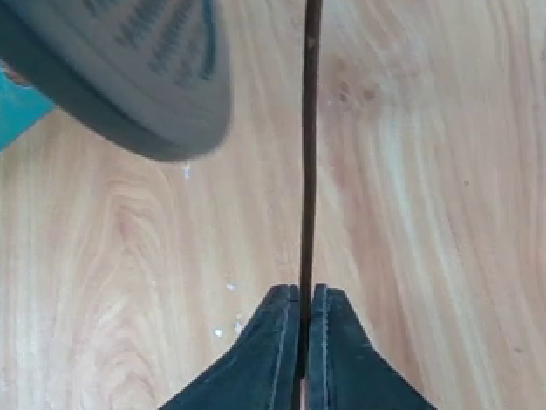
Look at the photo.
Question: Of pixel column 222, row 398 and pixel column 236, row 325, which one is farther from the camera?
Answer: pixel column 236, row 325

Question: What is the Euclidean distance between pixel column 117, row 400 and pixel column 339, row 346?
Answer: 0.170 meters

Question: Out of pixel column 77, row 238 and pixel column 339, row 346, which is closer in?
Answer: pixel column 339, row 346

